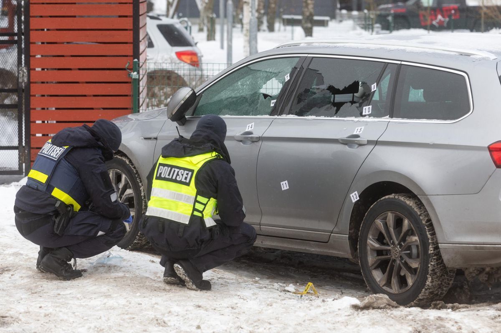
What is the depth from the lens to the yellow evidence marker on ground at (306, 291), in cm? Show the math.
Edges: (293, 293), (318, 294)
True size across the line of sight ≈ 16.8 cm
Size in the image = √((318 − 293)² + (294 − 293)²) = 25 px
Focal length ≈ 1440 px
Depth = focal length × true size / size in the image = 1440 × 16.8 / 25 = 967.7 cm
